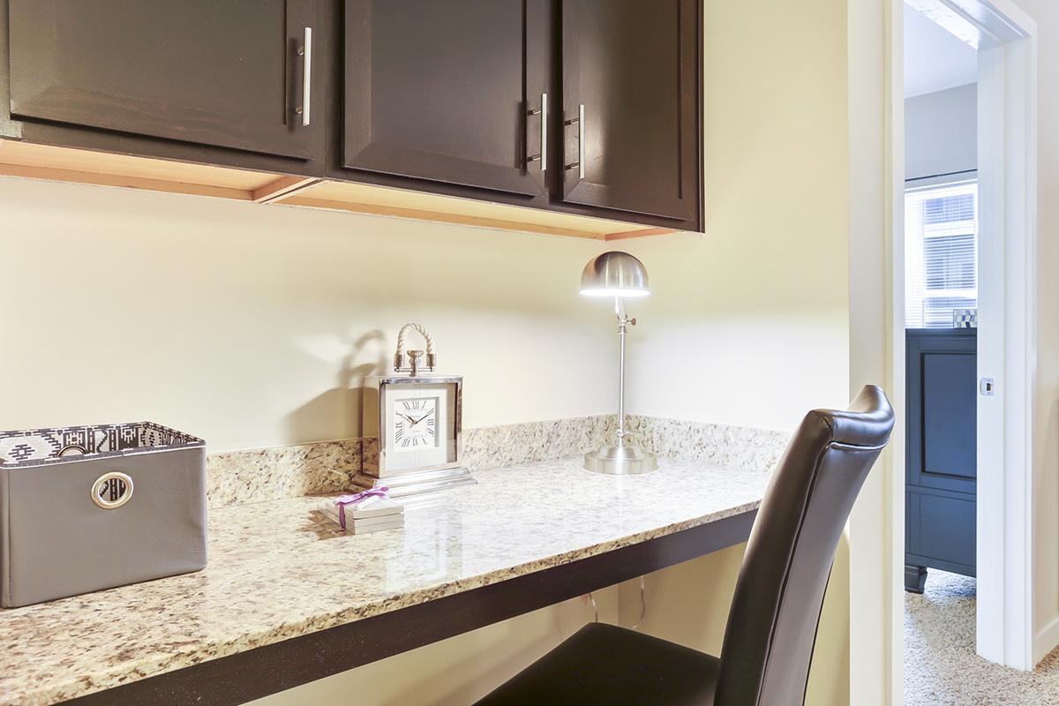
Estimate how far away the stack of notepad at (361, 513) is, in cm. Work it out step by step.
Edge pixels: (325, 520), (404, 511)
Actual size ≈ 14.2 cm
Size in pixels = √((404 - 325)² + (520 - 511)²) = 80 px
Focal length ≈ 690 px
Depth = focal length · actual size / size in pixels = 690 · 14.2 / 80 = 122.5 cm
